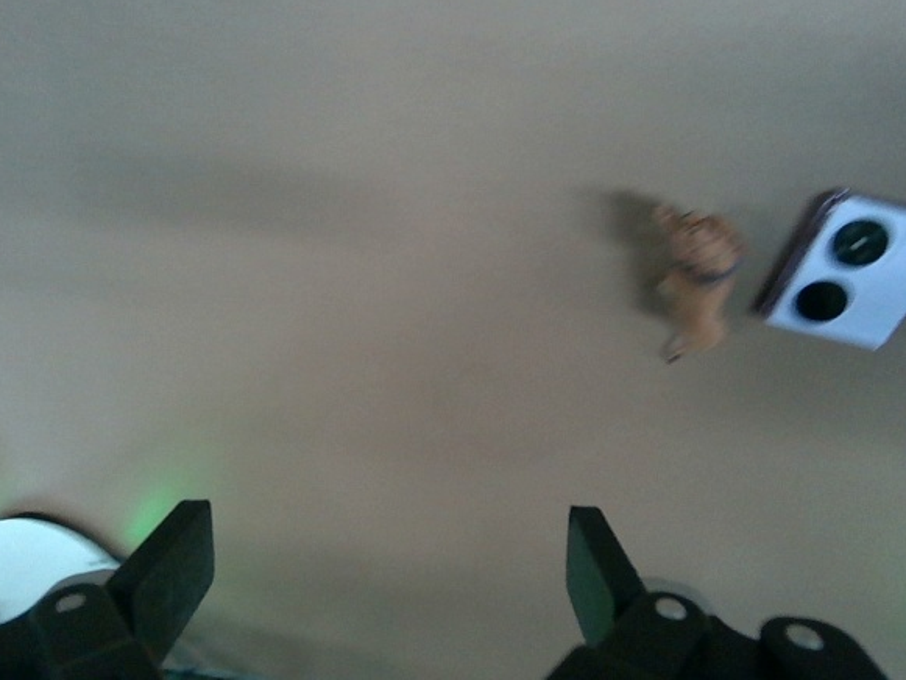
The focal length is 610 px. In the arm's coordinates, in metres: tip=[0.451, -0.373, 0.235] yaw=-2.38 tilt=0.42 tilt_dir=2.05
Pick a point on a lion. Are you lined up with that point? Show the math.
Lion: at (696, 276)
Where the gripper would land: (457, 228)
Error right in the image ≈ 0.127 m
Error up in the image ≈ 0.001 m
Image right, in the arm's axes = (cos(yaw), sin(yaw)) = (cos(-2.38), sin(-2.38)) = (-0.724, -0.690)
Image up, in the arm's axes = (-sin(yaw), cos(yaw)) = (0.690, -0.724)
Move = error right × image right + error up × image up = 0.127 × (-0.724, -0.690) + 0.001 × (0.690, -0.724) = (-0.091, -0.088) m
New position = tip + move = (0.451, -0.373) + (-0.091, -0.088) = (0.360, -0.461) m
Distance to move = √((-0.091)² + (-0.088)²) = 0.127 m
Lined up (within 0.02 m)? 0.127 ≥ 0.02, so no
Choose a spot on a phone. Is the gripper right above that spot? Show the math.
Phone: at (849, 267)
Where the gripper would land: (457, 228)
Error right in the image ≈ 0.225 m
Error up in the image ≈ -0.012 m
Image right, in the arm's axes = (cos(yaw), sin(yaw)) = (cos(-2.38), sin(-2.38)) = (-0.724, -0.690)
Image up, in the arm's axes = (-sin(yaw), cos(yaw)) = (0.690, -0.724)
Move = error right × image right + error up × image up = 0.225 × (-0.724, -0.690) + (-0.012) × (0.690, -0.724) = (-0.171, -0.147) m
New position = tip + move = (0.451, -0.373) + (-0.171, -0.147) = (0.280, -0.520) m
Distance to move = √((-0.171)² + (-0.147)²) = 0.225 m
Lined up (within 0.02 m)? 0.225 ≥ 0.02, so no
